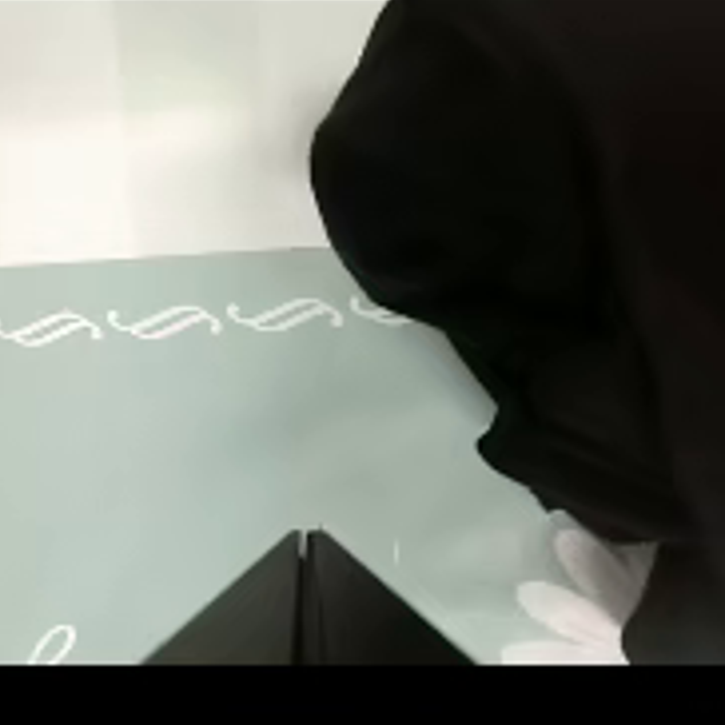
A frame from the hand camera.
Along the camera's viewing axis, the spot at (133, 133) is 10.3 in out.
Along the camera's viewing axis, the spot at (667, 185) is 9.7 in out.
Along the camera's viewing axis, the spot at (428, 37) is 9.4 in out.
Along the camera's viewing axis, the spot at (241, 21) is 10.0 in out.
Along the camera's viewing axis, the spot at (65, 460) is 11.1 in out.
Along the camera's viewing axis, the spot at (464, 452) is 11.2 in out.
